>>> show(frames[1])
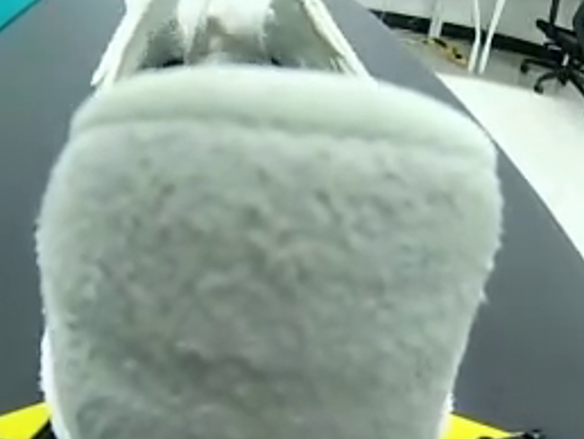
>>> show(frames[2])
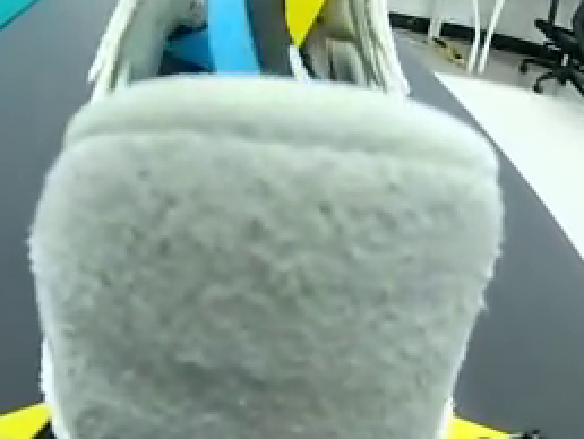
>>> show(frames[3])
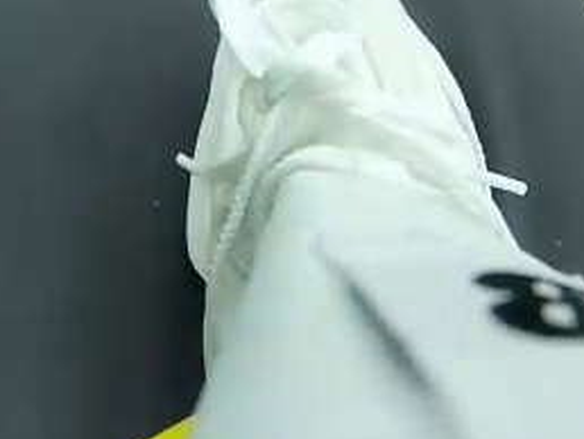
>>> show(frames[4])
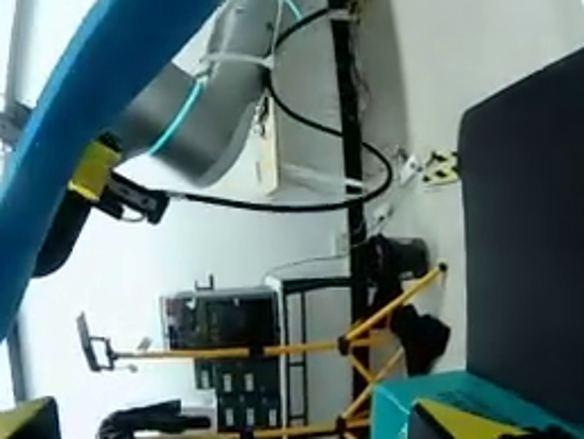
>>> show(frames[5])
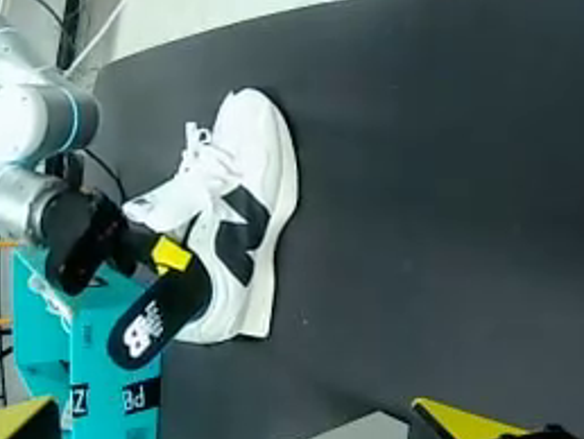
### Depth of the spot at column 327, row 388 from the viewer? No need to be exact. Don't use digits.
Forty-eight centimetres

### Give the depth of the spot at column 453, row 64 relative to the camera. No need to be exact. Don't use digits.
Thirty-eight centimetres

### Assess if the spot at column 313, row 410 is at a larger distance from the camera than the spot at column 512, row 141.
Yes

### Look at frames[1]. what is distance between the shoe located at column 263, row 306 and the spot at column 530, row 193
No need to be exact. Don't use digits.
Twenty-six centimetres

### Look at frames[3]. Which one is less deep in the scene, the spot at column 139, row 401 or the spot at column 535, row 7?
The spot at column 139, row 401

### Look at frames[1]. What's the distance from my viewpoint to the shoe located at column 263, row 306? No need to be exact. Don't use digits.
Five centimetres

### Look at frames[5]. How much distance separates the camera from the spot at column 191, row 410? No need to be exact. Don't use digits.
Sixty-six centimetres

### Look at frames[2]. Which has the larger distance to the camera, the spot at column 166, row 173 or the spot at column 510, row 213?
The spot at column 510, row 213

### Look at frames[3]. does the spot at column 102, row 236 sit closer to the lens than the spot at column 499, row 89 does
Yes

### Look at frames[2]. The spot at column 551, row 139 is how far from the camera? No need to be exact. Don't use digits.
Two hundred twenty-two centimetres

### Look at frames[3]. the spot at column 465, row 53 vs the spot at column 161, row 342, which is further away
The spot at column 465, row 53

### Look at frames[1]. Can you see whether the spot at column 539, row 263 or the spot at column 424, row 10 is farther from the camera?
The spot at column 424, row 10

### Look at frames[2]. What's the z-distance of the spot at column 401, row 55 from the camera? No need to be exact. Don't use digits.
Forty-two centimetres

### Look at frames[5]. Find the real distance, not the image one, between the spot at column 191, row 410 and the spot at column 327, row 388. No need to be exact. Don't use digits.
Twenty-eight centimetres

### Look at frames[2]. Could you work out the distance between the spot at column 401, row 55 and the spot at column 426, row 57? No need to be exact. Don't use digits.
Two hundred sixty-seven centimetres

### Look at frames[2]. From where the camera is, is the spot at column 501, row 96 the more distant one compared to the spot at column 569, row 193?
Yes

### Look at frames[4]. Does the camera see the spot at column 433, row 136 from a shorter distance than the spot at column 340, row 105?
Yes

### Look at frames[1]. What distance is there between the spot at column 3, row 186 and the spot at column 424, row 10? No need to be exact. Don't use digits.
Three hundred fifty-four centimetres

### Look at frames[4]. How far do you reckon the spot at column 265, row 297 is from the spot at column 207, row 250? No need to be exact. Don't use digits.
Sixty centimetres

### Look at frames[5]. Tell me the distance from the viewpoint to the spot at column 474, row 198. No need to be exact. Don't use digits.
Thirty-seven centimetres

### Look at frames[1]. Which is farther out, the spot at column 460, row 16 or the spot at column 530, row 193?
The spot at column 460, row 16

